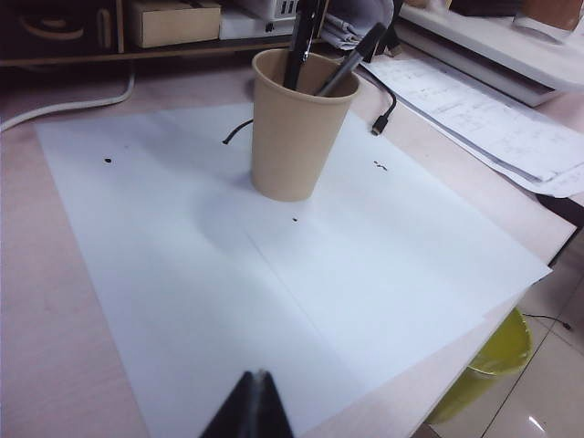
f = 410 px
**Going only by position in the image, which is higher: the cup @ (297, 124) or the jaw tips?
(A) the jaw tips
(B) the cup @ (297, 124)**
B

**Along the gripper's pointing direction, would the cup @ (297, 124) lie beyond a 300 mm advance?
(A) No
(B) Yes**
A

